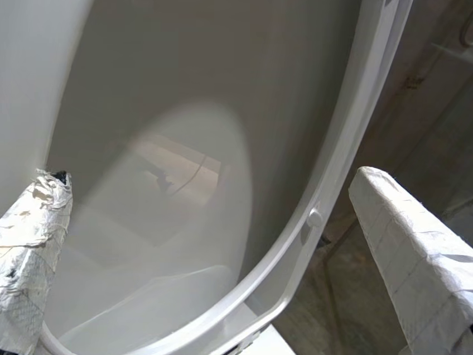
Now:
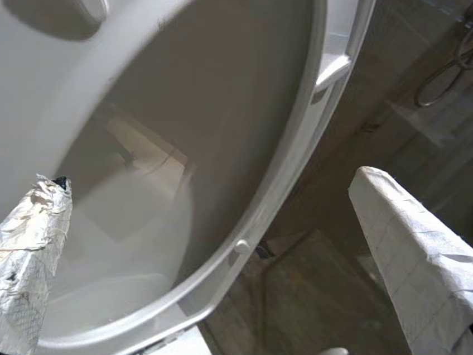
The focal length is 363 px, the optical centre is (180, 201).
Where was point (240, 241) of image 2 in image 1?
[312, 211]
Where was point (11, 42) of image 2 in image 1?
out of view
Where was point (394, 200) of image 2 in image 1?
on the gripper
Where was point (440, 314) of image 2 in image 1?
on the gripper
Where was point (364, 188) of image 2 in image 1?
on the gripper
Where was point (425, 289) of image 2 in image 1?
on the gripper
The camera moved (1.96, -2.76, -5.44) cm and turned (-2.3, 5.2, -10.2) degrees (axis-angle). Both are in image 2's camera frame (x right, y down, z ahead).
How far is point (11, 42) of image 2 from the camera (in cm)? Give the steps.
Same point in image 1: out of view, so can't triangulate
Depth ≈ 13.9 cm
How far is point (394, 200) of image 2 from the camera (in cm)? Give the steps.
Same point in image 1: it moves with the camera, so can't triangulate
Depth ≈ 10.5 cm
